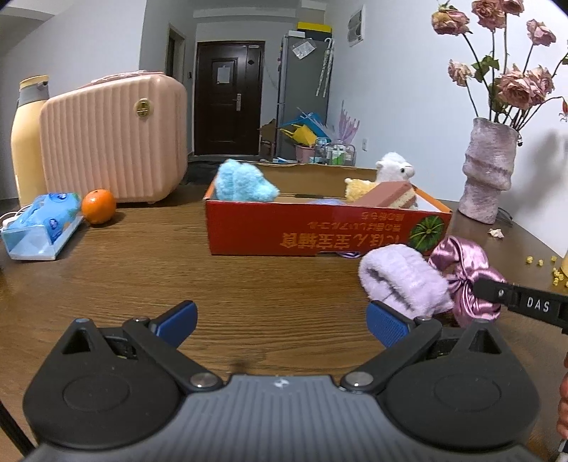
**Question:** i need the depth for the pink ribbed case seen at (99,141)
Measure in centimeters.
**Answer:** Close to 35.9 centimeters.

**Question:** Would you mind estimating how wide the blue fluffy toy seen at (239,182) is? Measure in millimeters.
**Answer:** I'd put it at 42 millimeters.

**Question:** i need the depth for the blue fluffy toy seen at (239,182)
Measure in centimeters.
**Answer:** Roughly 28.6 centimeters.

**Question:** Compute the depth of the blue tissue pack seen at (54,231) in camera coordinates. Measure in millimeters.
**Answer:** It's 260 millimeters away.

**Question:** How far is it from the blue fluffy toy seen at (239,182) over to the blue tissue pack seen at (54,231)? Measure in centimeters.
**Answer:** Roughly 26.9 centimeters.

